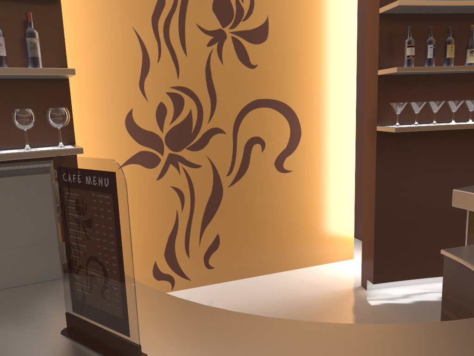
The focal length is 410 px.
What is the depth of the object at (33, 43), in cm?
218.0
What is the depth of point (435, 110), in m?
3.067
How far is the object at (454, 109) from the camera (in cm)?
315.4
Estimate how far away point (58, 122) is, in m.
2.236
